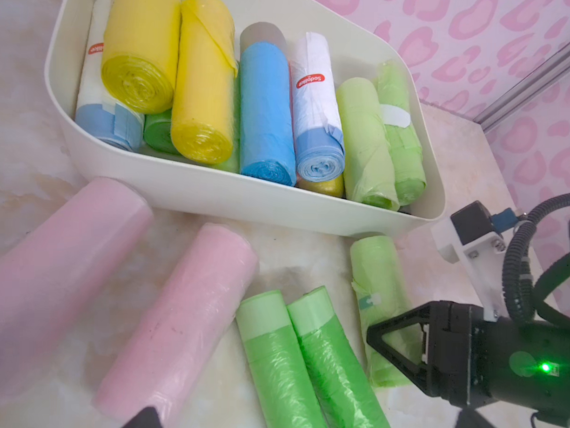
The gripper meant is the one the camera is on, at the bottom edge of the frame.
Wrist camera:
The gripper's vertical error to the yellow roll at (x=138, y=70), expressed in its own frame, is 9.3 cm up.
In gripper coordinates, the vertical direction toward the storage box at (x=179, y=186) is up.
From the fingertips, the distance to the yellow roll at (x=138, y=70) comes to 22.8 cm.
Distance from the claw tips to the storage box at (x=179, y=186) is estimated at 18.1 cm.
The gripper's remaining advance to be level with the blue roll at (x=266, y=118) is 20.1 cm.
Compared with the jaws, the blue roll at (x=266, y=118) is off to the left.
